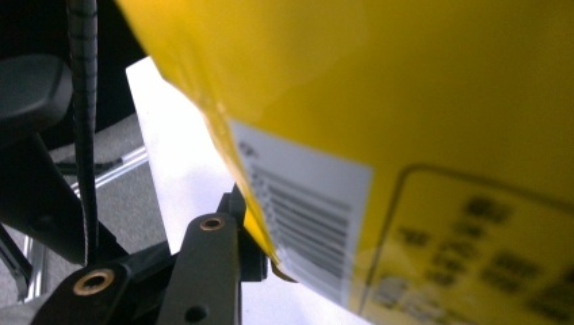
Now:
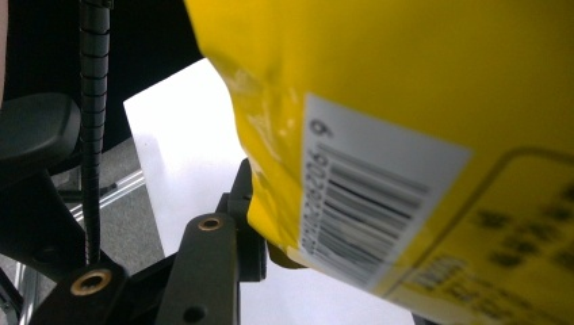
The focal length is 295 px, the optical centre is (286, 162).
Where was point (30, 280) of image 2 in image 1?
[38, 251]
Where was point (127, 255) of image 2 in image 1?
[132, 229]
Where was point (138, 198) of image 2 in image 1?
[143, 173]
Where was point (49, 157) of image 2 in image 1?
[39, 121]
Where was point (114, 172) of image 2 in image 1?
[120, 147]
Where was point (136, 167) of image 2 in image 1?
[140, 142]
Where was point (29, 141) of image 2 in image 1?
[17, 103]
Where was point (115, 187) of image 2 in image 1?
[121, 162]
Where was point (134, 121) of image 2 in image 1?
[134, 90]
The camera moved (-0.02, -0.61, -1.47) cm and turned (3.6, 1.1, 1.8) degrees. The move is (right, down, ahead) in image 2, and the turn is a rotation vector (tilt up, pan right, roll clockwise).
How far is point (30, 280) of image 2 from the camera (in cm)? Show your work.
Match in image 1: (38, 251)
Lens distortion: small
With the camera's turn undone = (38, 251) rotated by (-3.6, -1.1, -1.8) degrees = (26, 282)
Disparity in x = 26 - 30 = -4 px, too small to triangulate
Depth: about 101.9 cm
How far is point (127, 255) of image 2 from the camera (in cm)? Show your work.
Match in image 1: (132, 229)
Lens distortion: small
With the camera's turn undone = (132, 229) rotated by (-3.6, -1.1, -1.8) degrees = (125, 255)
Disparity in x = 125 - 127 = -2 px, too small to triangulate
Depth: about 102.8 cm
